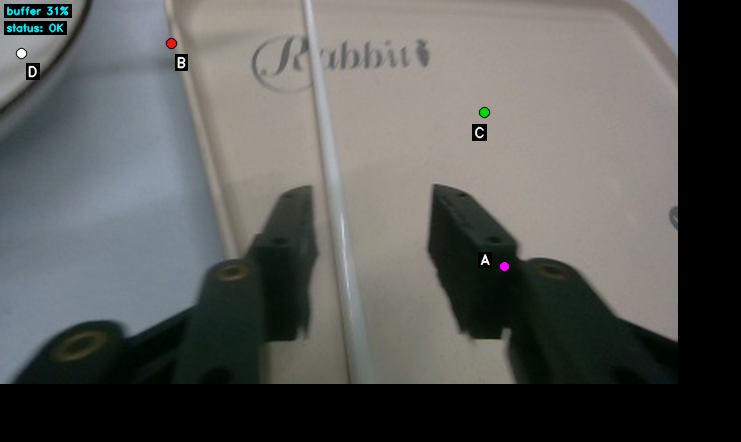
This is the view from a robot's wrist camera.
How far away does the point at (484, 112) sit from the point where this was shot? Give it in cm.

18.7 centimetres

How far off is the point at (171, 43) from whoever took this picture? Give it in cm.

13.9 centimetres

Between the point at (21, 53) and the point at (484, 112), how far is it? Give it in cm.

19.4 centimetres

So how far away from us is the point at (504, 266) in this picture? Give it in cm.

7.1 centimetres

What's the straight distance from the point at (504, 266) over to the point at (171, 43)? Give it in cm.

14.4 centimetres

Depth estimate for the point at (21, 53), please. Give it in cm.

10.7 centimetres

